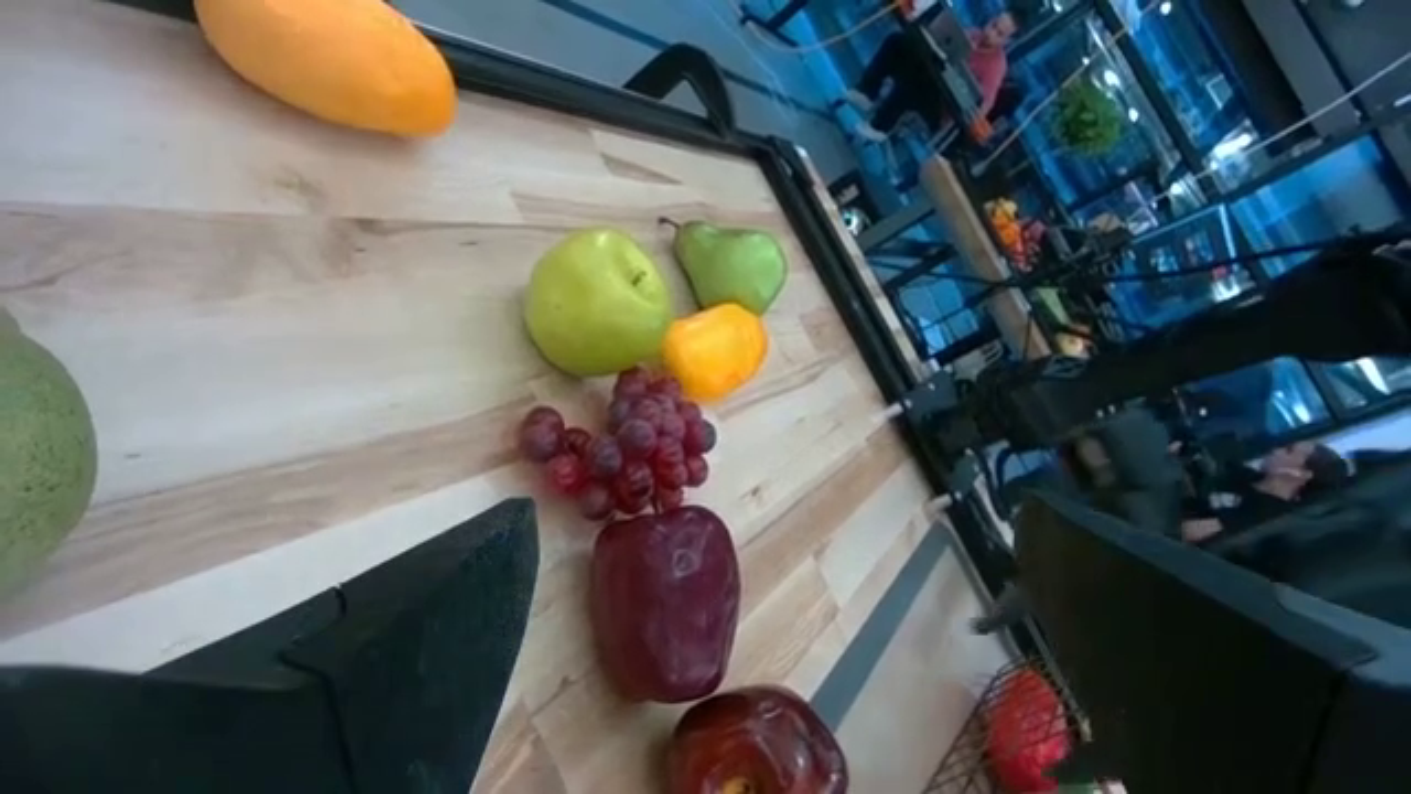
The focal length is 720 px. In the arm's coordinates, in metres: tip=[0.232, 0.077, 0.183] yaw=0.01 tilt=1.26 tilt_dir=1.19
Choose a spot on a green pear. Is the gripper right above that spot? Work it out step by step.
Green pear: pixel (733, 256)
Where the gripper would land: (230, 763)
Offset right in the picture ≈ 0.170 m
Offset up in the picture ≈ 0.361 m
Picture right, in the arm's axes = (cos(yaw), sin(yaw)) = (cos(0.01), sin(0.01)) = (1.000, 0.010)
Picture up, in the arm's axes = (-sin(yaw), cos(yaw)) = (-0.010, 1.000)
Move = offset right · picture right + offset up · picture up = 0.170 · (1.000, 0.010) + 0.361 · (-0.010, 1.000) = (0.166, 0.363) m
Goal = tip + move = (0.232, 0.077) + (0.166, 0.363) = (0.398, 0.440) m
Length of the move = √(0.166² + 0.363²) = 0.399 m
Lined up (within 0.02 m)? 0.399 ≥ 0.02, so no
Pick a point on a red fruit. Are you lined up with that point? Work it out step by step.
Red fruit: pixel (697, 470)
Where the gripper would land: (230, 763)
Offset right in the picture ≈ 0.147 m
Offset up in the picture ≈ 0.164 m
Picture right, in the arm's axes = (cos(yaw), sin(yaw)) = (cos(0.01), sin(0.01)) = (1.000, 0.010)
Picture up, in the arm's axes = (-sin(yaw), cos(yaw)) = (-0.010, 1.000)
Move = offset right · picture right + offset up · picture up = 0.147 · (1.000, 0.010) + 0.164 · (-0.010, 1.000) = (0.145, 0.165) m
Goal = tip + move = (0.232, 0.077) + (0.145, 0.165) = (0.377, 0.242) m
Length of the move = √(0.145² + 0.165²) = 0.220 m
Lined up (within 0.02 m)? 0.220 ≥ 0.02, so no
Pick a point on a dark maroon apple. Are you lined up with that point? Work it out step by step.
Dark maroon apple: pixel (664, 598)
Where the gripper would land: (230, 763)
Offset right in the picture ≈ 0.119 m
Offset up in the picture ≈ 0.079 m
Picture right, in the arm's axes = (cos(yaw), sin(yaw)) = (cos(0.01), sin(0.01)) = (1.000, 0.010)
Picture up, in the arm's axes = (-sin(yaw), cos(yaw)) = (-0.010, 1.000)
Move = offset right · picture right + offset up · picture up = 0.119 · (1.000, 0.010) + 0.079 · (-0.010, 1.000) = (0.118, 0.080) m
Goal = tip + move = (0.232, 0.077) + (0.118, 0.080) = (0.350, 0.157) m
Length of the move = √(0.118² + 0.080²) = 0.143 m
Lined up (within 0.02 m)? 0.143 ≥ 0.02, so no
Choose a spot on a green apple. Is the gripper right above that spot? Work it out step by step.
Green apple: pixel (596, 298)
Where the gripper would land: (230, 763)
Offset right in the picture ≈ 0.060 m
Offset up in the picture ≈ 0.218 m
Picture right, in the arm's axes = (cos(yaw), sin(yaw)) = (cos(0.01), sin(0.01)) = (1.000, 0.010)
Picture up, in the arm's axes = (-sin(yaw), cos(yaw)) = (-0.010, 1.000)
Move = offset right · picture right + offset up · picture up = 0.060 · (1.000, 0.010) + 0.218 · (-0.010, 1.000) = (0.058, 0.219) m
Goal = tip + move = (0.232, 0.077) + (0.058, 0.219) = (0.290, 0.296) m
Length of the move = √(0.058² + 0.219²) = 0.227 m
Lined up (within 0.02 m)? 0.227 ≥ 0.02, so no
